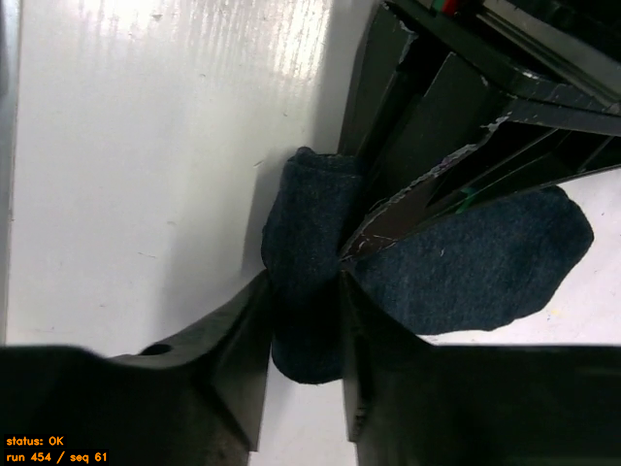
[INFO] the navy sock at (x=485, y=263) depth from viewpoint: 18.2 centimetres
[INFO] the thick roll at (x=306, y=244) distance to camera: 13.1 centimetres
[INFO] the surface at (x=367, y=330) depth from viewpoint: 8.7 centimetres
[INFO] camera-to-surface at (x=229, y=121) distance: 13.4 centimetres
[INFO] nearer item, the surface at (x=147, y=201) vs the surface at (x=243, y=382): the surface at (x=243, y=382)
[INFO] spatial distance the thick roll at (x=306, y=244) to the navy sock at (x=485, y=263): 9.9 centimetres
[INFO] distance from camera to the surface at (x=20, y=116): 11.7 centimetres
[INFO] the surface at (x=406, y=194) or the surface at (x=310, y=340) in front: the surface at (x=406, y=194)
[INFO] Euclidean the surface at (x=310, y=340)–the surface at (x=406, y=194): 6.4 centimetres
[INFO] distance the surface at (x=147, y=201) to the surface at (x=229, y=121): 4.1 centimetres
